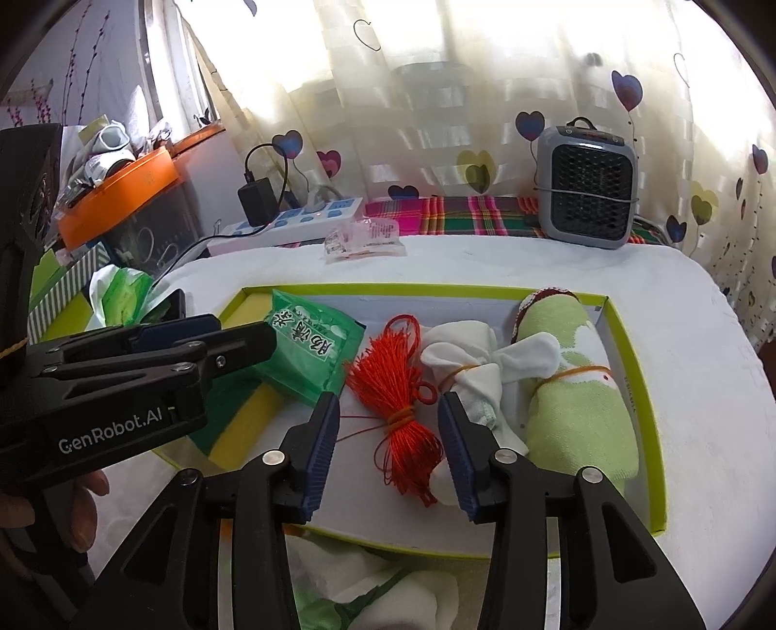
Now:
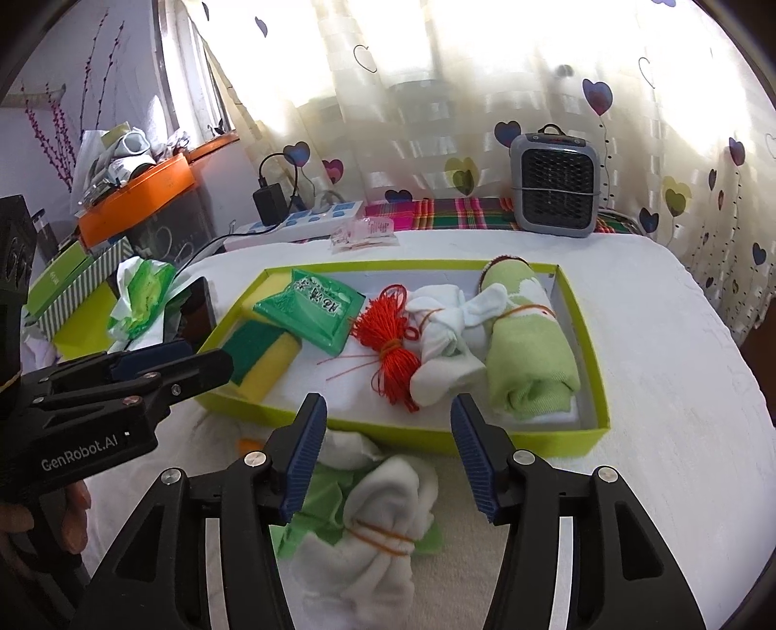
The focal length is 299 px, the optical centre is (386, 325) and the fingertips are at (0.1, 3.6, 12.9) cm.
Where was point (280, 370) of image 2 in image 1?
[257, 432]
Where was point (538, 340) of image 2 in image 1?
[600, 424]
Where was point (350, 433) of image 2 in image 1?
[348, 548]
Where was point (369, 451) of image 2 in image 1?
[372, 574]
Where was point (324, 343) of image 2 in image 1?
[312, 399]
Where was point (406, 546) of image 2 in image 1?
out of view
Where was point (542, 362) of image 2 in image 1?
[604, 457]
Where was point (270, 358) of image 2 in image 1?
[246, 417]
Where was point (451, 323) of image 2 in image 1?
[487, 391]
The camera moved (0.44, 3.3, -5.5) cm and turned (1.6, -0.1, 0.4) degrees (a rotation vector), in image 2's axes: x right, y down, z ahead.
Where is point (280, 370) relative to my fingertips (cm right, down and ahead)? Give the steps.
Same point in image 1: (257, 432)
Lens distortion: too large to triangulate
Estimated depth ≈ 21.1 cm
Right of the camera ≈ -7.9 cm
Down from the camera ≈ 3.4 cm
From the fingertips = (right, down, depth) − fingertips = (-7.9, 3.4, 21.1) − (0.1, 3.6, 12.9) = (-8.0, -0.2, 8.2) cm
Between the fingers? no
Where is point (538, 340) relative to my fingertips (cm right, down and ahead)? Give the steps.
Same point in image 1: (600, 424)
Lens distortion: too large to triangulate
Estimated depth ≈ 14.6 cm
Right of the camera ≈ 8.2 cm
Down from the camera ≈ 0.8 cm
From the fingertips = (right, down, depth) − fingertips = (8.2, 0.8, 14.6) − (0.1, 3.6, 12.9) = (8.1, -2.8, 1.7) cm
Between the fingers? no
